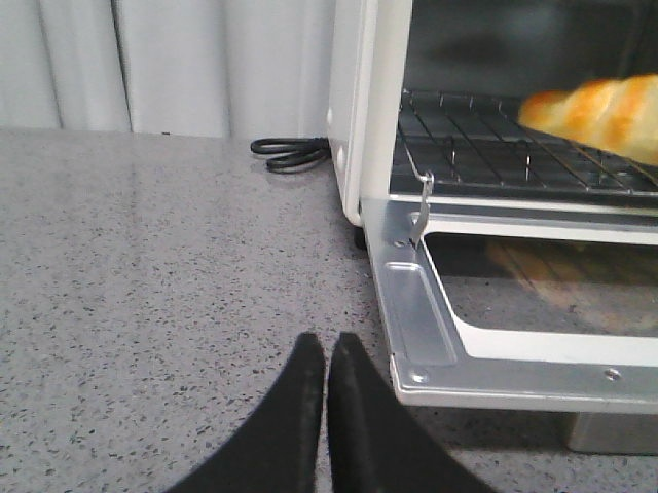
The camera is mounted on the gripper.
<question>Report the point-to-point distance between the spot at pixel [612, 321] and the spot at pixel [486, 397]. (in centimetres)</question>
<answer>15.6 centimetres</answer>
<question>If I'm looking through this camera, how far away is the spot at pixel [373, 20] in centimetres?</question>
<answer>27.5 centimetres</answer>
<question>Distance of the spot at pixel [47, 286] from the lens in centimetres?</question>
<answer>29.7 centimetres</answer>
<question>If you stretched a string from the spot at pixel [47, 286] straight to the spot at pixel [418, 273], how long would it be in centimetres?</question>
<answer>21.4 centimetres</answer>
